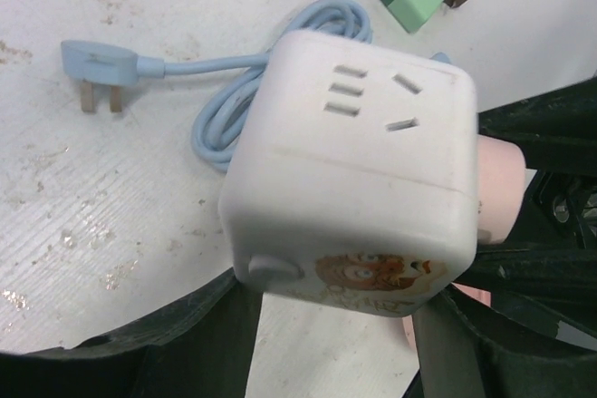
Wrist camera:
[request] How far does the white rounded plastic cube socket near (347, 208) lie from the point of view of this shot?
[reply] ~78 mm
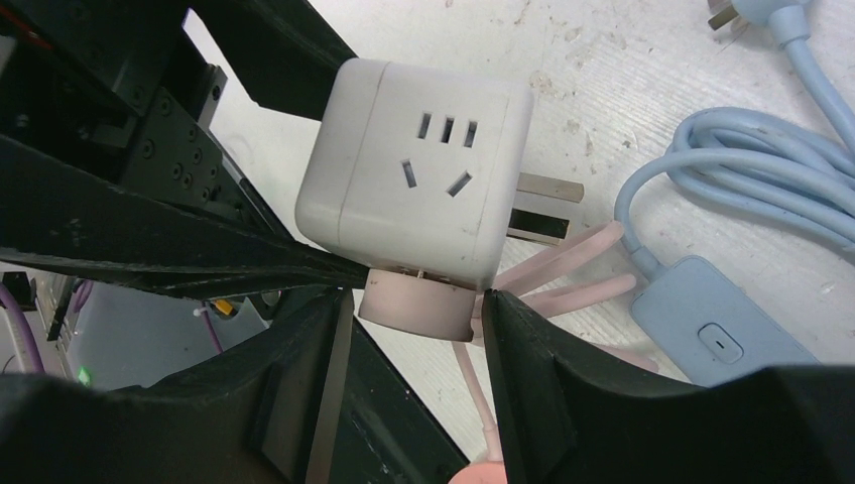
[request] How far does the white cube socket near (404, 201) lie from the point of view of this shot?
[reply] ~113 mm
